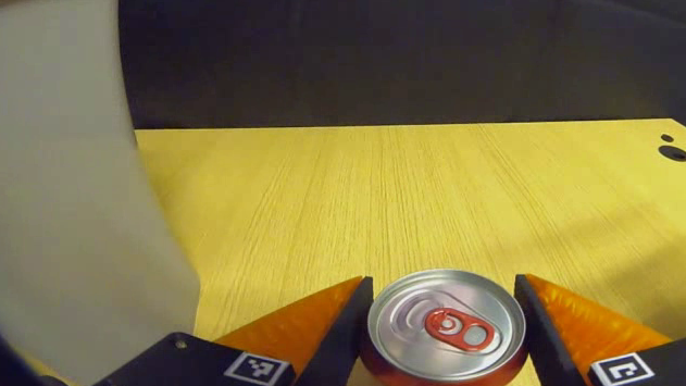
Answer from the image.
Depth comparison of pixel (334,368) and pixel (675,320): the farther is pixel (675,320).
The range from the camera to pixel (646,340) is seven centimetres.
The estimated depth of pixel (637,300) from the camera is twenty centimetres.
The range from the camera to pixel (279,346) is eleven centimetres.
